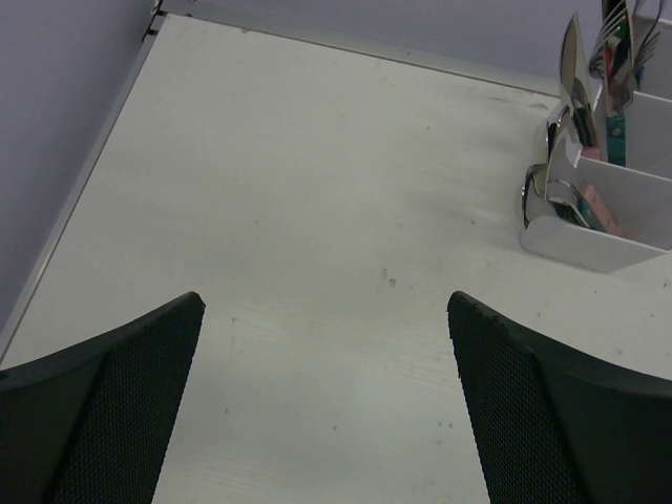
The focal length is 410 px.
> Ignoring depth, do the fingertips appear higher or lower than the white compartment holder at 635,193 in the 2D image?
Lower.
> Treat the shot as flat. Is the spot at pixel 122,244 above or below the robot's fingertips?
Above.
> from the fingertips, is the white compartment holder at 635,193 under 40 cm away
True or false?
True.
